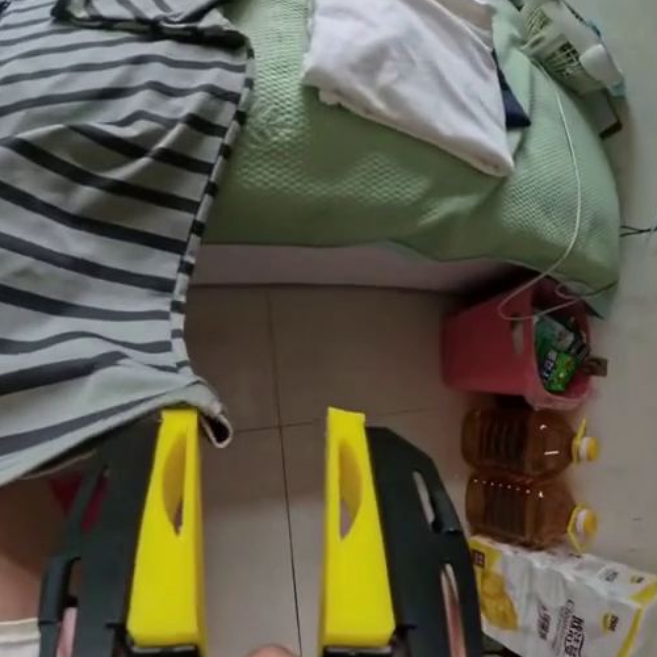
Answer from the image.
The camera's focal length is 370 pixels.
Of the point at (305,296) and the point at (358,128), the one with the larger depth is the point at (305,296).
Ranking the point at (404,143) and the point at (438,405) by depth, the farther comes out as the point at (438,405).
The point at (400,305) is at a depth of 101 centimeters.
Between the point at (448,268) and the point at (451,423), the one more in the foreground is the point at (448,268).
Taking depth into account, the point at (438,405) and the point at (448,268) are 40 centimeters apart.
The direct distance between the point at (451,423) and the point at (404,143) works out to 83 centimeters.
The point at (400,305) and the point at (305,296) sit about 27 centimeters from each other.
